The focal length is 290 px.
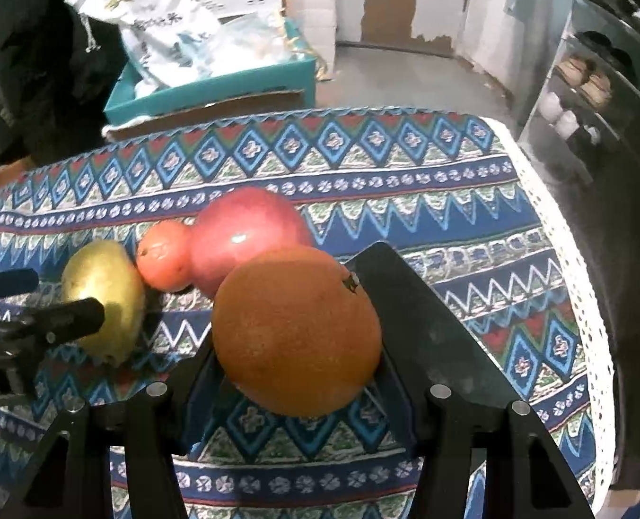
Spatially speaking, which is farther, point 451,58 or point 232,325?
point 451,58

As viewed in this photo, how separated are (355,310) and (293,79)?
42.4cm

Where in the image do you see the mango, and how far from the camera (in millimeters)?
(107, 295), 131 millimeters

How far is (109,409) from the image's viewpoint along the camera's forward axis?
0.06 m

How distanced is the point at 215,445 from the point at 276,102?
45.7 cm

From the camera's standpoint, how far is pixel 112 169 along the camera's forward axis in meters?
0.22

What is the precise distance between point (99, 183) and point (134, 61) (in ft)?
1.08

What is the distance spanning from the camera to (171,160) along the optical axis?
22.4cm

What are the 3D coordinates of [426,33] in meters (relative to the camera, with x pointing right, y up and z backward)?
(0.617, 1.238, -1.169)

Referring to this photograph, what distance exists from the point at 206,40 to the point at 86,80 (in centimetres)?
30.9

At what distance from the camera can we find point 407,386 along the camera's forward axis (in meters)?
0.08

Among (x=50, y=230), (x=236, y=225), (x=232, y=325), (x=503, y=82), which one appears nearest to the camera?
(x=232, y=325)

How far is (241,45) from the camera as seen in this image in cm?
36.8

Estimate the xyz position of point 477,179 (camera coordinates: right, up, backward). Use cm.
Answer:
(14.0, 7.0, -22.3)

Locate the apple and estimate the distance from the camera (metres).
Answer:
(249, 234), 0.133 metres

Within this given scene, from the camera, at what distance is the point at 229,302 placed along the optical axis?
0.09 metres

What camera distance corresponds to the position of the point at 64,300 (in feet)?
0.40

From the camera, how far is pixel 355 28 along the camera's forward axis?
45.50 inches

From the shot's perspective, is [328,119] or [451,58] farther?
[451,58]
